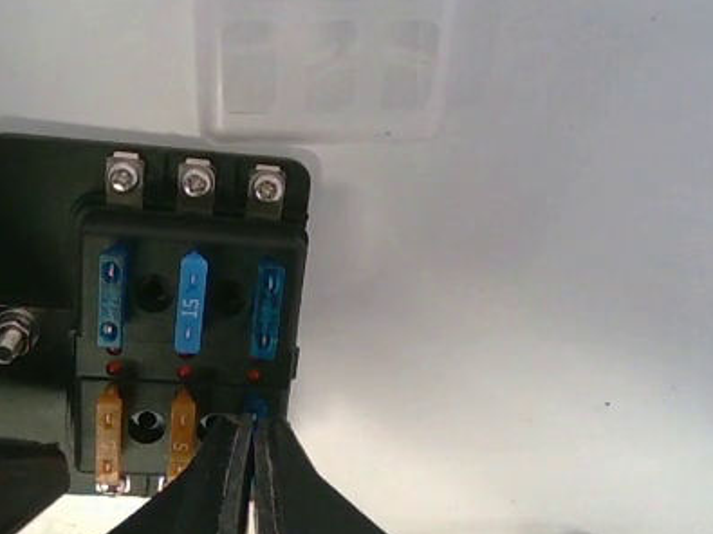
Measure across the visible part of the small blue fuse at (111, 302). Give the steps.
Actual span: about 2.2 cm
Endpoints: (109, 349), (114, 246)
Apparent span = sqrt((114 - 109)^2 + (349 - 246)^2) = 103 px
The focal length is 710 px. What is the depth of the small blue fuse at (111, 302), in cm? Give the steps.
Depth = focal length * actual span / apparent span = 710 * 2.2 / 103 = 15.2 cm
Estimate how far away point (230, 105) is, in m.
0.147
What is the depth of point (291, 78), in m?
0.146
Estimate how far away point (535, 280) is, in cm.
16.7
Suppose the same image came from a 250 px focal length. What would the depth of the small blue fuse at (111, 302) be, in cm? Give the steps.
Depth = focal length * actual span / apparent span = 250 * 2.2 / 103 = 5.3 cm
